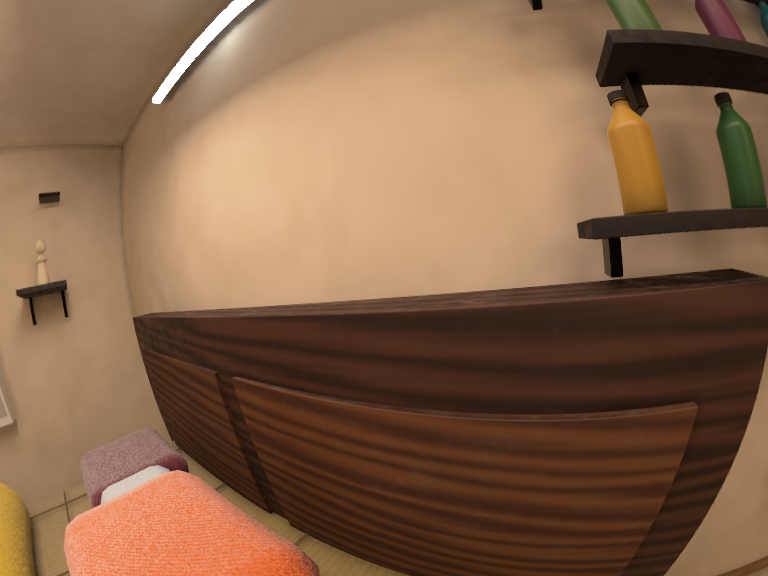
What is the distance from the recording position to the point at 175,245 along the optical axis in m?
1.179

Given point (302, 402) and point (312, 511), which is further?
point (312, 511)

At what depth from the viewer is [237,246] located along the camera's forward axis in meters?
0.915

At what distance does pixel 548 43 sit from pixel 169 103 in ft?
5.735

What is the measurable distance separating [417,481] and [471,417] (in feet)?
0.595

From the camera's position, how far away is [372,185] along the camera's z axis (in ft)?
2.106

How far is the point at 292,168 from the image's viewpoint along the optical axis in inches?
29.40

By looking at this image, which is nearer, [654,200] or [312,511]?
[654,200]

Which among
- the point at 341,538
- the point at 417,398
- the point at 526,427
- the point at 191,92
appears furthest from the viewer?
the point at 191,92

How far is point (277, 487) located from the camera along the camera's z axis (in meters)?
0.703

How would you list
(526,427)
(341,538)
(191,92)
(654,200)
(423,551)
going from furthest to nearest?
(191,92), (341,538), (423,551), (526,427), (654,200)

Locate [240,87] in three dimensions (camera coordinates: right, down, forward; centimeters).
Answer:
(-50.9, -71.2, 81.8)

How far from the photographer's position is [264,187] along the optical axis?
2.659ft

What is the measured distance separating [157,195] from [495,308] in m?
1.718

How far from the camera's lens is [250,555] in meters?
0.297

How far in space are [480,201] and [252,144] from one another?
2.365 ft

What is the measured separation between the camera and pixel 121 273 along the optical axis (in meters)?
1.727

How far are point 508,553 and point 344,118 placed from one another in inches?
40.10

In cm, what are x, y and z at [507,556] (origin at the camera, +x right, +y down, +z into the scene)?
(24.3, 52.7, 38.8)

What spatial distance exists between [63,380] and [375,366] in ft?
8.041

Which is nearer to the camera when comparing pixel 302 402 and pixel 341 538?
pixel 302 402

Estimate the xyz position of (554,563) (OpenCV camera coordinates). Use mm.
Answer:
(332, 536, 340)

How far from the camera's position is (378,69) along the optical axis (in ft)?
1.904
